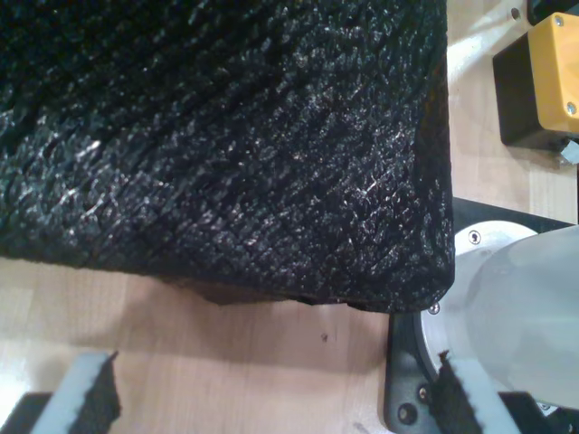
less depth (the point at (114, 135) vs the point at (460, 334)): point at (114, 135)
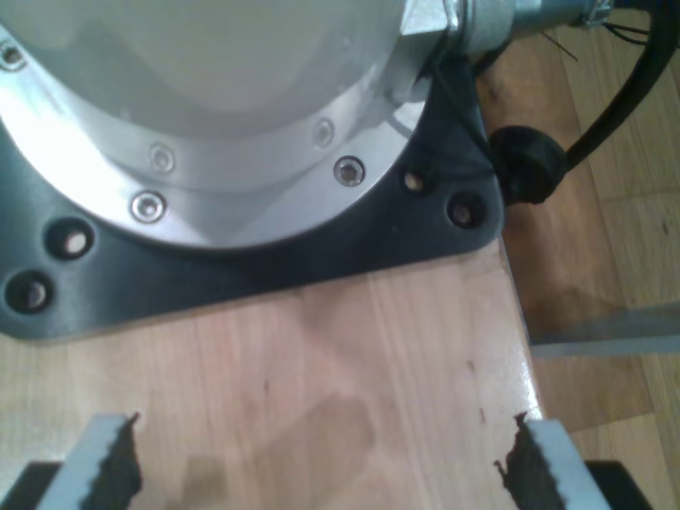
less depth (the point at (459, 124) vs the point at (279, 71)): point at (279, 71)
